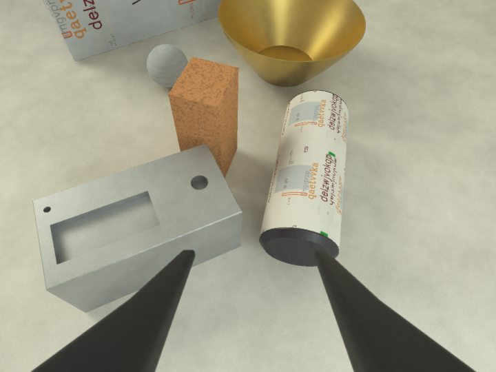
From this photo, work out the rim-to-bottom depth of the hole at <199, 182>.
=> 0.7 centimetres
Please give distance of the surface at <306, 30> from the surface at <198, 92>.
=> 21.5 centimetres
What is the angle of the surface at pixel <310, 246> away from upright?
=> 0°
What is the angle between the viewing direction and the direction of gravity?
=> 33°
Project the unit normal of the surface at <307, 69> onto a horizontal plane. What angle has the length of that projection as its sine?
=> 61°
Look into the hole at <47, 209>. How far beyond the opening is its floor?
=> 0.4 centimetres
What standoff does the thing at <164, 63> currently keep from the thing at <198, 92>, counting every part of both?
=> 6.4 centimetres
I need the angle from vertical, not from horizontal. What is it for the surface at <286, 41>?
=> 37°
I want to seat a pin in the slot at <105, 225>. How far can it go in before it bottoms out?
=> 0.5 centimetres
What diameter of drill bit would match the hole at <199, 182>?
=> 1.1 centimetres
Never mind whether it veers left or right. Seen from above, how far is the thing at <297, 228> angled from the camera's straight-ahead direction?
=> 9°
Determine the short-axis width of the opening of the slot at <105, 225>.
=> 2.6 centimetres
